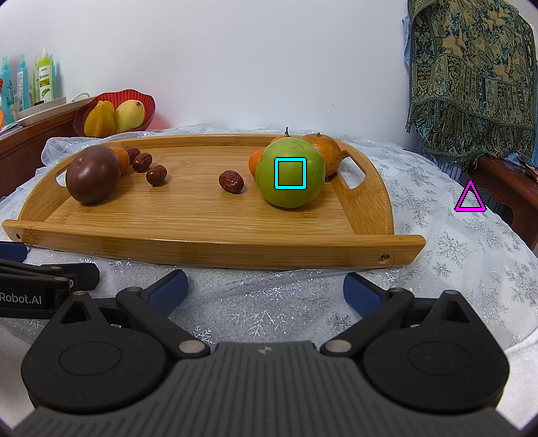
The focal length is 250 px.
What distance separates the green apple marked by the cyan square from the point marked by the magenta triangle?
The real-world distance between the green apple marked by the cyan square and the point marked by the magenta triangle is approximately 13.8 in.
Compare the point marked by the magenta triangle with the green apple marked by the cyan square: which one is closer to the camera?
Looking at the point marked by the magenta triangle and the green apple marked by the cyan square, what sits nearer the lens is the green apple marked by the cyan square.
